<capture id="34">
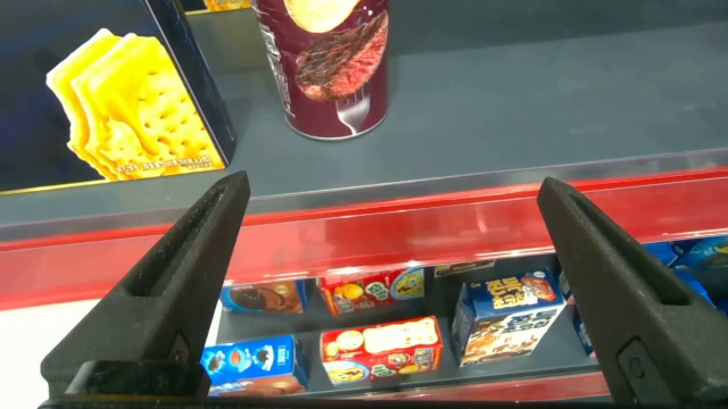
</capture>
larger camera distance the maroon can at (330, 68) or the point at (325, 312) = the point at (325, 312)
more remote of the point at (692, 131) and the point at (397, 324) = the point at (397, 324)
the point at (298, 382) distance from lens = 44.3 centimeters
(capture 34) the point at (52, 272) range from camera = 18.9 centimeters
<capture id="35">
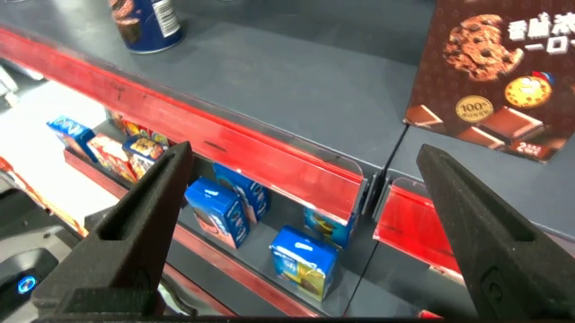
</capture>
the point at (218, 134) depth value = 25.2 centimeters
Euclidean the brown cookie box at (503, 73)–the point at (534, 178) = 6.9 centimeters
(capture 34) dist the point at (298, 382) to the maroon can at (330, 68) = 38.5 centimeters
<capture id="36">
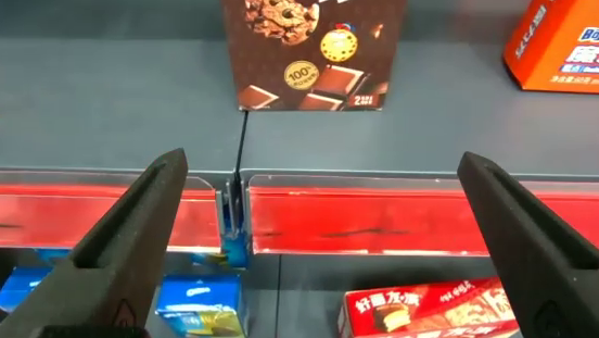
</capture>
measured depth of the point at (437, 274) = 57.3 centimeters
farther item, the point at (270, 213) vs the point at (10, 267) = the point at (10, 267)
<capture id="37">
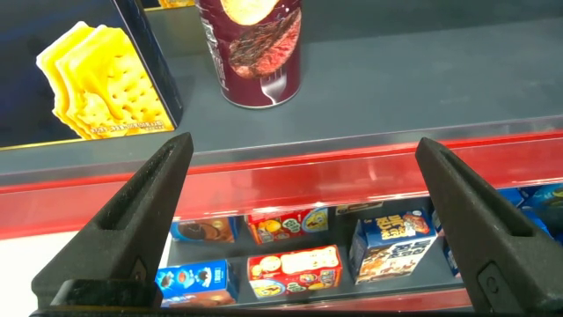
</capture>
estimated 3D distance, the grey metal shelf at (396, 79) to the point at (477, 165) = 8.8 centimeters
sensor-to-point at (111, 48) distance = 16.0 centimeters
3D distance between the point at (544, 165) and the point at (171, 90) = 26.7 centimeters
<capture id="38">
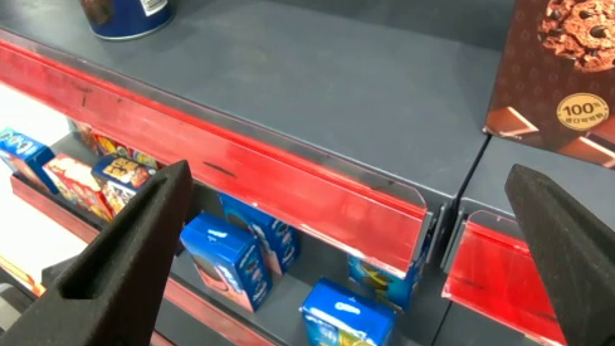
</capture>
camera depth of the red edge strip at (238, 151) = 24.6 centimeters
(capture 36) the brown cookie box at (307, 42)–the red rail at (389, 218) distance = 10.4 centimeters
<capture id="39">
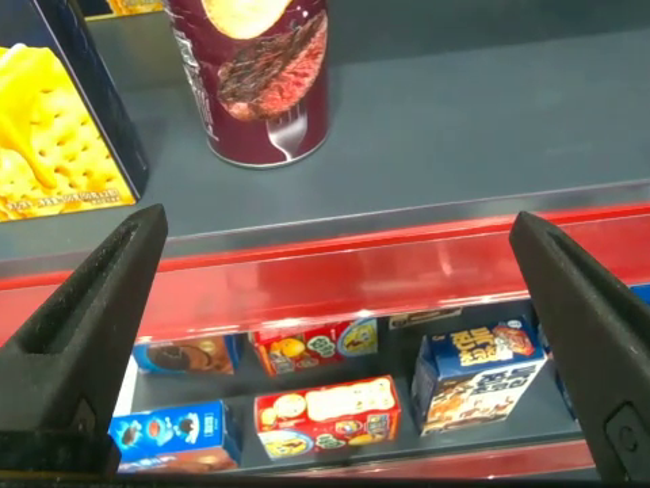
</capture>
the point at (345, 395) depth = 44.2 centimeters
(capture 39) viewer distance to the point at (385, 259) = 19.0 centimeters
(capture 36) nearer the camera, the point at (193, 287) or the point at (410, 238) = the point at (410, 238)
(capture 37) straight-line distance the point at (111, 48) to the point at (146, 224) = 12.5 centimeters
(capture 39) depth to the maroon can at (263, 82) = 18.3 centimeters
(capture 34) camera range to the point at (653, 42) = 26.4 centimeters
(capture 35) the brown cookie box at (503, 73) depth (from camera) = 16.0 centimeters
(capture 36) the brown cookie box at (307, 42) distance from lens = 18.7 centimeters
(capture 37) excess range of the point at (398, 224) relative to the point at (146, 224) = 32.5 centimeters
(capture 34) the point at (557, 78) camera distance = 24.2 centimeters
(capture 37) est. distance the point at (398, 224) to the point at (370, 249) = 5.5 centimeters
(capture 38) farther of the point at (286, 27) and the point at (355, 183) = the point at (286, 27)
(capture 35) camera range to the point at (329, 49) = 30.4 centimeters
